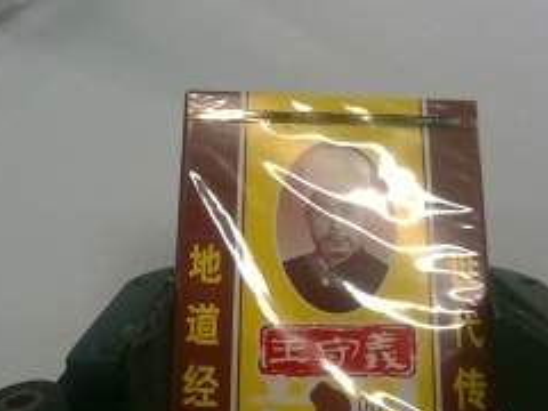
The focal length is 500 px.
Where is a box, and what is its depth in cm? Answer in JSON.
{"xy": [332, 332], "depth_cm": 8.5}
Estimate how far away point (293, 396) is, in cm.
8.2
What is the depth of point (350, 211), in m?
0.09
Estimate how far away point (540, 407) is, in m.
0.07
